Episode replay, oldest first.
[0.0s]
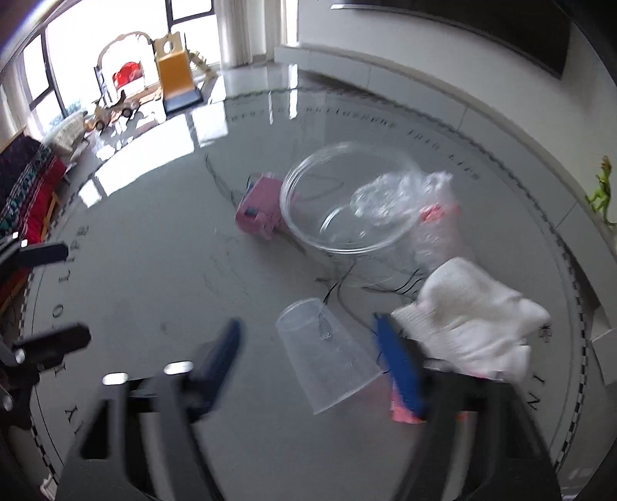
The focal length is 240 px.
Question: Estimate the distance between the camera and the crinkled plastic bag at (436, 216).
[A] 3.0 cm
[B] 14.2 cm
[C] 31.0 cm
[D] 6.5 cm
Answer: [B]

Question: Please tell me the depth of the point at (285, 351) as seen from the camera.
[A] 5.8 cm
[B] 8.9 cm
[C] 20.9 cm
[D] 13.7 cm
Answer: [D]

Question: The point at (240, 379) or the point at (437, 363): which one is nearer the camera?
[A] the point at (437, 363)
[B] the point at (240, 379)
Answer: [A]

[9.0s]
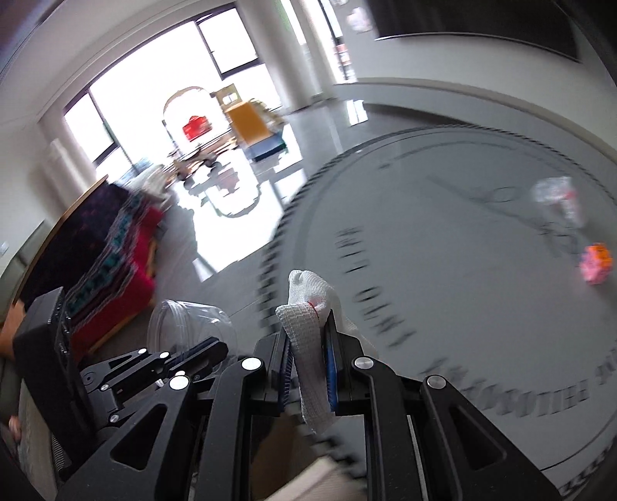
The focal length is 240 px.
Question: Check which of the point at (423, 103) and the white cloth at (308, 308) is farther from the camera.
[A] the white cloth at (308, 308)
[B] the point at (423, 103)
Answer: [B]

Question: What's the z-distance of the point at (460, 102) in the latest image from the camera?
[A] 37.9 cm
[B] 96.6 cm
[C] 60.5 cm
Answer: [B]

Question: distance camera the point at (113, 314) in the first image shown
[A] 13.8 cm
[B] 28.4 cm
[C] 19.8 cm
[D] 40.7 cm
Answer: [A]

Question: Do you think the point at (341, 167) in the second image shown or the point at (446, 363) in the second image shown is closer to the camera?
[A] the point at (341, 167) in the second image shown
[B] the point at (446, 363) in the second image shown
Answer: [B]

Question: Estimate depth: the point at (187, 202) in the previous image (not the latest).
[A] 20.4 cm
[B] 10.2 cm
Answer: [A]

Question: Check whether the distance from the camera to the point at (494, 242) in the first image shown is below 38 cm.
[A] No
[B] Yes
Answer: [B]

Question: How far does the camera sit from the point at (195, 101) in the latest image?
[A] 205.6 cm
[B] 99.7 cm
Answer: [A]

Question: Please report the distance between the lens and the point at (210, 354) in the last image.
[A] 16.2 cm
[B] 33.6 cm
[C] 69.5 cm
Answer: [A]

